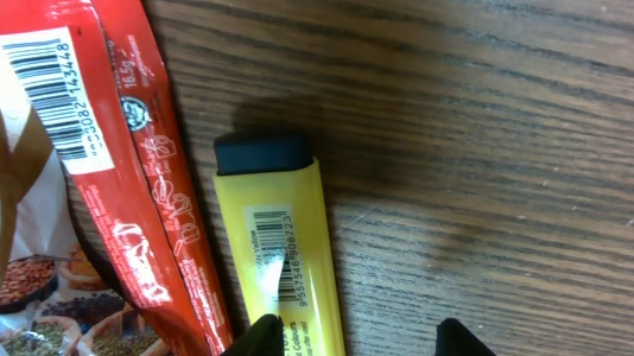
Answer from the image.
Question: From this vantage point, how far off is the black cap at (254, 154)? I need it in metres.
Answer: 0.090 m

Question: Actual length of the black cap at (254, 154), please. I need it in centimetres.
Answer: 2.2 cm

